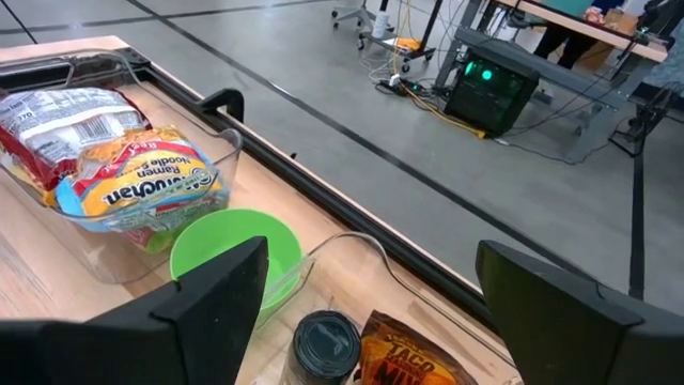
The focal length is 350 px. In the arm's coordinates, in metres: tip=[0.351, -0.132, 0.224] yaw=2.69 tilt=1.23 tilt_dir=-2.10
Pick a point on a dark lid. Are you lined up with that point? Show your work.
Dark lid: at (325, 342)
Where the gripper would land if it went straight down: below the image
Error right in the image ~ 0.005 m
Error up in the image ~ 0.035 m
Image right, in the arm's axes = (cos(yaw), sin(yaw)) = (cos(2.69), sin(2.69)) = (-0.900, 0.436)
Image up, in the arm's axes = (-sin(yaw), cos(yaw)) = (-0.436, -0.900)
Move = error right * image right + error up * image up = 0.005 * (-0.900, 0.436) + 0.035 * (-0.436, -0.900) = (-0.020, -0.029) m
Goal = tip + move = (0.351, -0.132) + (-0.020, -0.029) = (0.331, -0.161) m
Length of the move = sqrt((-0.020)**2 + (-0.029)**2) = 0.035 m
Lined up (within 0.02 m)? 0.035 >= 0.02, so no
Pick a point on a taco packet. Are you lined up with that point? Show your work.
Taco packet: at (412, 362)
Where the gripper would land if it went straight down: below the image
Error right in the image ~ 0.075 m
Error up in the image ~ 0.041 m
Image right, in the arm's axes = (cos(yaw), sin(yaw)) = (cos(2.69), sin(2.69)) = (-0.900, 0.436)
Image up, in the arm's axes = (-sin(yaw), cos(yaw)) = (-0.436, -0.900)
Move = error right * image right + error up * image up = 0.075 * (-0.900, 0.436) + 0.041 * (-0.436, -0.900) = (-0.085, -0.004) m
Goal = tip + move = (0.351, -0.132) + (-0.085, -0.004) = (0.266, -0.136) m
Length of the move = sqrt((-0.085)**2 + (-0.004)**2) = 0.085 m
Lined up (within 0.02 m)? 0.085 >= 0.02, so no
